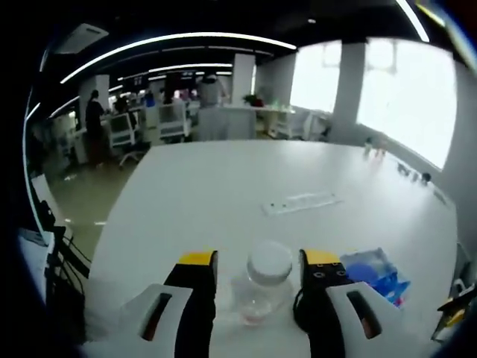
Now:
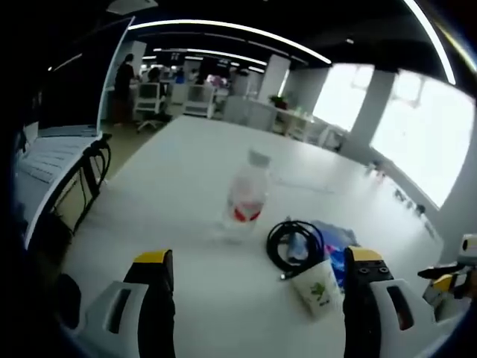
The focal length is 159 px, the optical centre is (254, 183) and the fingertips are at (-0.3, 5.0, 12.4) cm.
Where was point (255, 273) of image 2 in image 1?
[287, 348]
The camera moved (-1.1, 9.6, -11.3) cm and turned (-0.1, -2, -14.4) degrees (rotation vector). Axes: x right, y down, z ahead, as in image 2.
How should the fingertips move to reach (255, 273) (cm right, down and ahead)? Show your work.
Match in image 1: (287, 348)
Lens distortion: too large to triangulate
Depth by eye ≈ 24.4 cm
Right of the camera ≈ 0.2 cm
Down from the camera ≈ 15.6 cm
Offset = (right, down, depth) − fingertips = (0.2, 15.6, 24.4) − (-0.3, 5.0, 12.4) = (0.5, 10.6, 12.0) cm
Between the fingers? no
